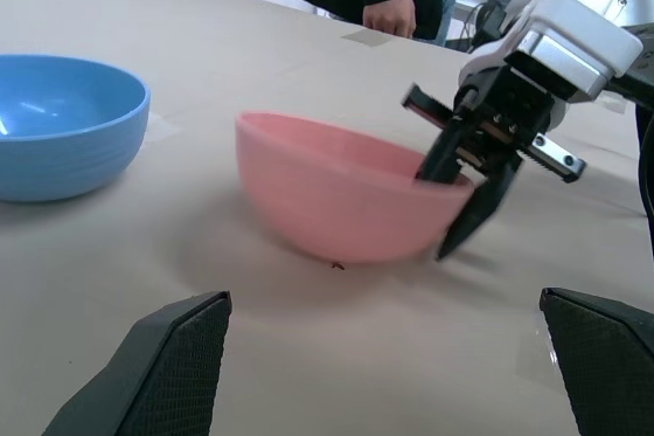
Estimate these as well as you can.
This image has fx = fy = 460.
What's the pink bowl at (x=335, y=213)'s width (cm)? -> 11.3 centimeters
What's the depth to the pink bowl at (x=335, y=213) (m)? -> 0.220 meters
